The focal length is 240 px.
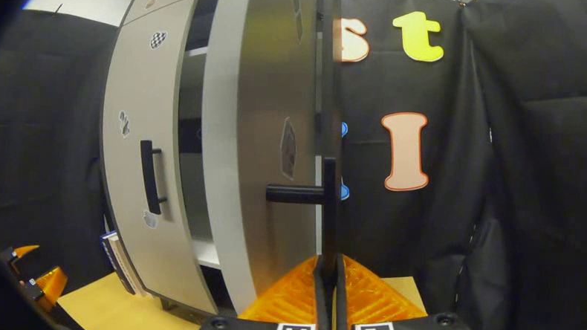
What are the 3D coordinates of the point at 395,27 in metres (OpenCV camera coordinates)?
(0.189, -0.306, 0.361)

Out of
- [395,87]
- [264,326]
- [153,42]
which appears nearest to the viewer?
[264,326]

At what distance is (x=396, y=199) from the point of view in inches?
15.73

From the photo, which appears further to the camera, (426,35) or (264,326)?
(426,35)

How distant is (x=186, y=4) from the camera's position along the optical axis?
16.2 centimetres

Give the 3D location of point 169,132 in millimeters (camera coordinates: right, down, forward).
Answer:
(-107, -30, 182)

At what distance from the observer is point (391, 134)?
38.7 centimetres

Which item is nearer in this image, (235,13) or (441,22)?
(235,13)

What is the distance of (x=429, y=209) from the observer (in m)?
0.386

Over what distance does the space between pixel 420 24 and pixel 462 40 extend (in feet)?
0.306

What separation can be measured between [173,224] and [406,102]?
40.4cm

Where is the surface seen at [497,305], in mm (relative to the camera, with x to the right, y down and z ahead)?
(348, 300, 233)

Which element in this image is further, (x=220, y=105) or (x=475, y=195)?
(x=475, y=195)

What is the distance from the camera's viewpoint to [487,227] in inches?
12.28

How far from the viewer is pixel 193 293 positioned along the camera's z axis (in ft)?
0.683

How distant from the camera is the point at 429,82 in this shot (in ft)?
1.174

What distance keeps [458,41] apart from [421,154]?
10.94 inches

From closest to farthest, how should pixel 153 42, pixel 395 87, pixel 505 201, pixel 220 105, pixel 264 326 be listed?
1. pixel 264 326
2. pixel 220 105
3. pixel 153 42
4. pixel 505 201
5. pixel 395 87

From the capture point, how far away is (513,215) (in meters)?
0.245

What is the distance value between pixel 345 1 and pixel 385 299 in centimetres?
54.3

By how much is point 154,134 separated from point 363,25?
42.1cm

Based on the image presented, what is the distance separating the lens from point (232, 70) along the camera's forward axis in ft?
0.297

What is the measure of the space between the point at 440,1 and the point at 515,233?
0.543m
